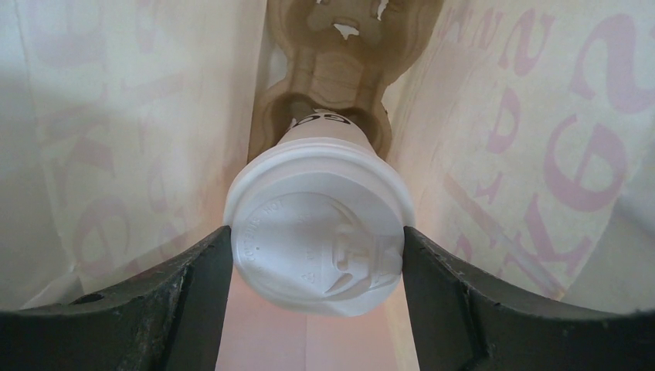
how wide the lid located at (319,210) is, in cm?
Something like 7.4 cm.

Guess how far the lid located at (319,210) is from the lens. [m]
About 0.130 m.

